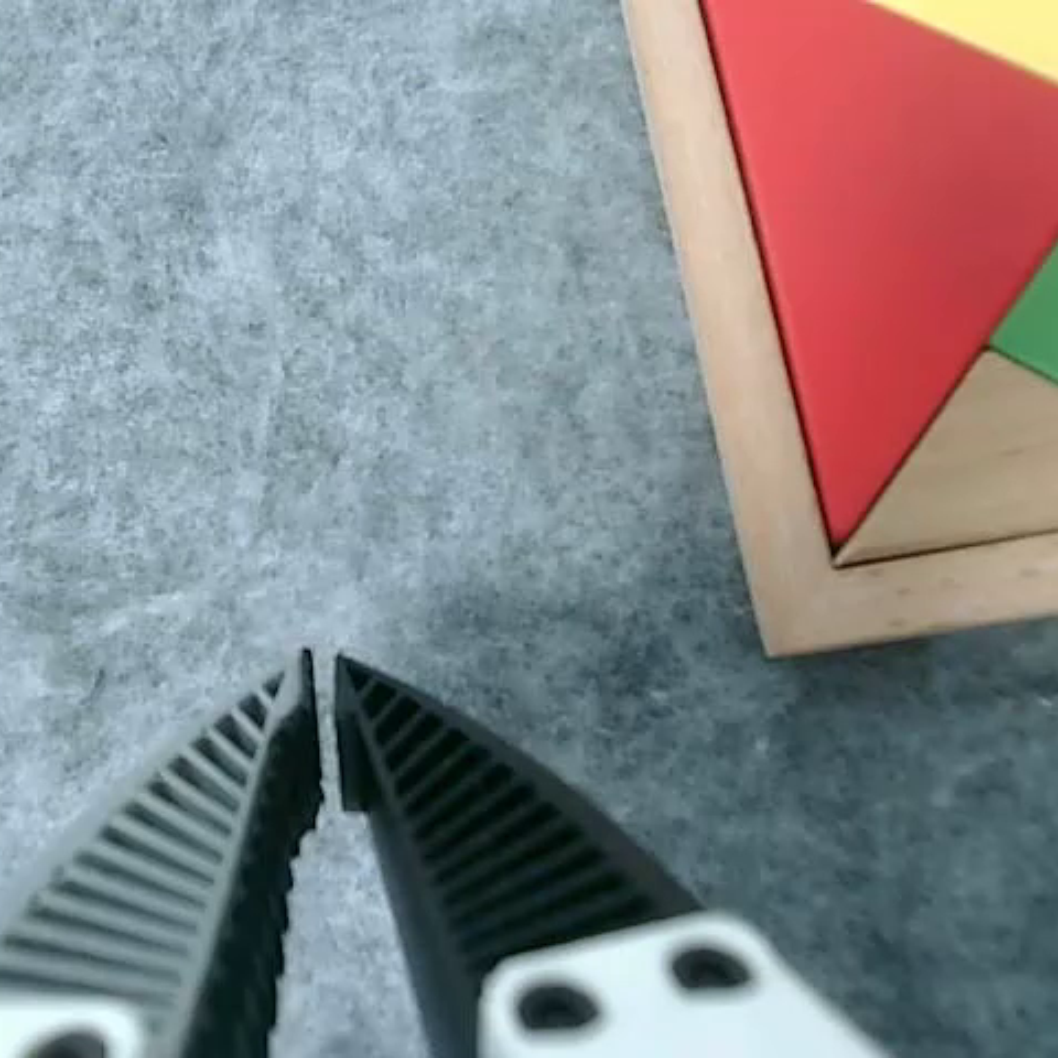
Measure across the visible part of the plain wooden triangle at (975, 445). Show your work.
True size ≈ 2.0 cm
Endpoints: (965, 380), (991, 539)
Apparent size = √((991 − 965)² + (539 − 380)²) = 161 px
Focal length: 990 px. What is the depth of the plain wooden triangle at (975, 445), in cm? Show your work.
Distance = focal length × true size / apparent size = 990 × 2.0 / 161 = 12.3 cm
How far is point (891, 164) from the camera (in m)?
0.131
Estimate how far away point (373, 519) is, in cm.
15.0
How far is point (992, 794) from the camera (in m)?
0.123
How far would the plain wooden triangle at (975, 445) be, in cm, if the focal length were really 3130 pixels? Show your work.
Distance = focal length × true size / apparent size = 3130 × 2.0 / 161 = 38.9 cm
